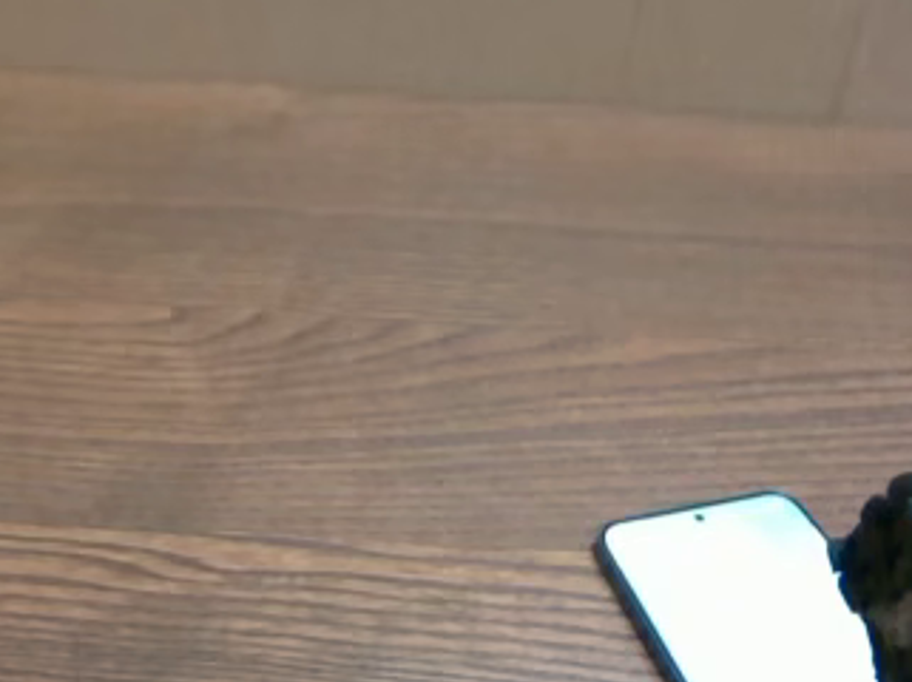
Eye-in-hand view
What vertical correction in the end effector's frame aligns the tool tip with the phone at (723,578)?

down by 15.8 centimeters

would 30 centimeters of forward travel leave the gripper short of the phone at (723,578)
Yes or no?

no

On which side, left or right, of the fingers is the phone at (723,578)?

right

